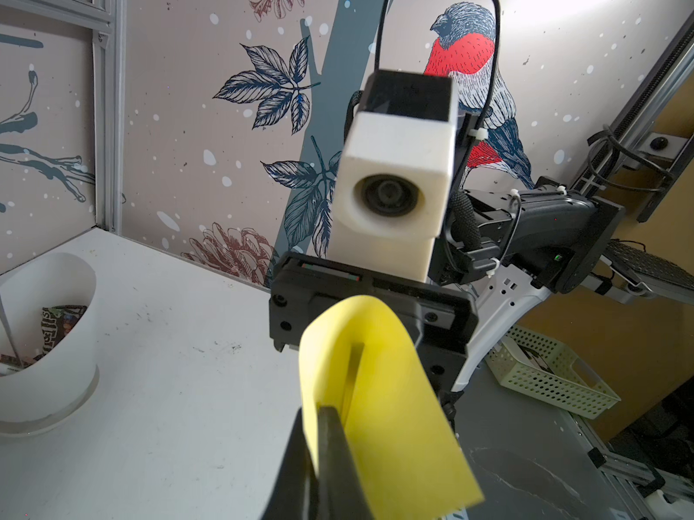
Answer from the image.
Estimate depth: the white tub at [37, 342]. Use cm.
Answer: 34.2
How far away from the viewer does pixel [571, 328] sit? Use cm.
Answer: 94.7
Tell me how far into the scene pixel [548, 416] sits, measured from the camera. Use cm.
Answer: 76.7
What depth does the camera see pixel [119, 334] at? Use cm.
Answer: 47.4
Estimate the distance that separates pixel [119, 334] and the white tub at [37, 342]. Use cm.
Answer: 13.3
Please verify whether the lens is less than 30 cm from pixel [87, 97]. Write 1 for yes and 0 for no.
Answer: 0
